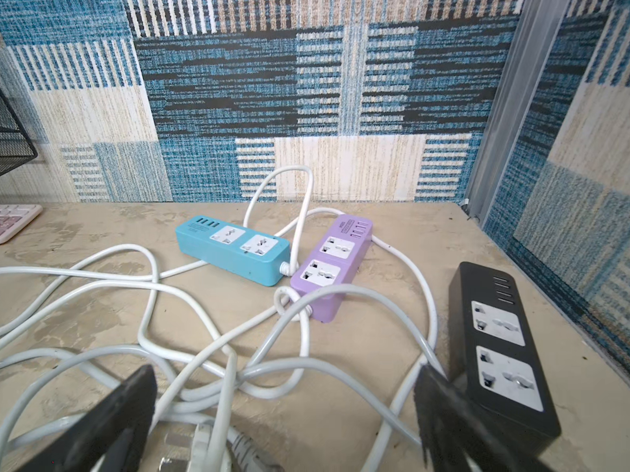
Given the spot at pixel column 381, row 64 and the spot at pixel column 202, row 231, return the one closer to the camera.
spot at pixel column 202, row 231
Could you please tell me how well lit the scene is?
The scene is brightly lit, with a slightly washed-out look.
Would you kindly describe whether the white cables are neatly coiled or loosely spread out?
The white cables are loosely spread out and tangled across the surface.
Relative to the camera, is the purple power strip at pixel column 334, row 262 farther off than the spot at pixel column 530, row 116?
no
For the log: distance between the purple power strip at pixel column 334, row 262 and the spot at pixel column 381, row 64 (cm)? No need to be exact. Leave out the unit.
30
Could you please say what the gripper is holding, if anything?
It doesn't appear to be holding anything.
Camera distance of the spot at pixel column 188, row 133 (cm)? No need to be exact. Leave out the unit.
45
